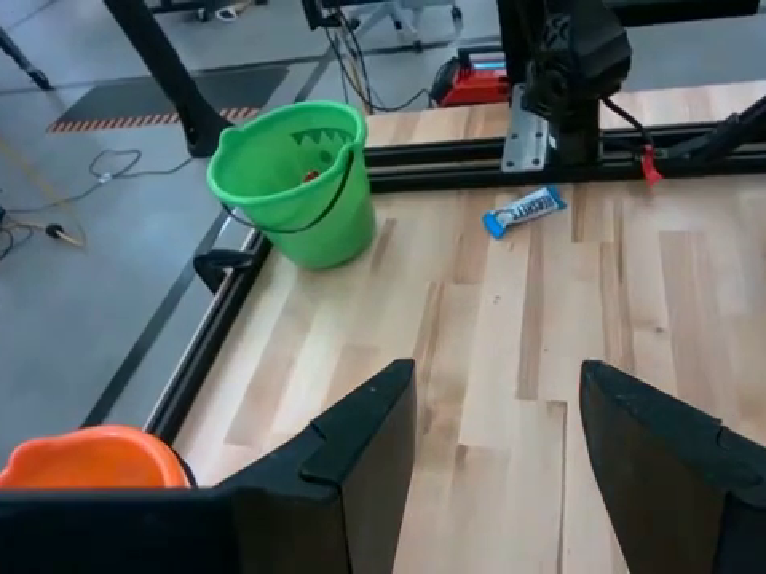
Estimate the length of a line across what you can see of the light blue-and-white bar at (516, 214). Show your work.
Physical size ≈ 9.2 cm
Edge pixels: (486, 229), (559, 194)
Apparent size = √((559 − 486)² + (229 − 194)²) = 81 px
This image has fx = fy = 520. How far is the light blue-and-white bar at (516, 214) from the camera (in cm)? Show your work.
Distance = focal length × physical size / apparent size = 520 × 9.2 / 81 = 59.1 cm
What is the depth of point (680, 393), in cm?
41.5
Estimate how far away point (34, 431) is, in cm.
162.7
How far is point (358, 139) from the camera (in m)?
0.500
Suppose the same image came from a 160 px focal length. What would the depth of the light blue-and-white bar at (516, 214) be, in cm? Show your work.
Distance = focal length × physical size / apparent size = 160 × 9.2 / 81 = 18.2 cm
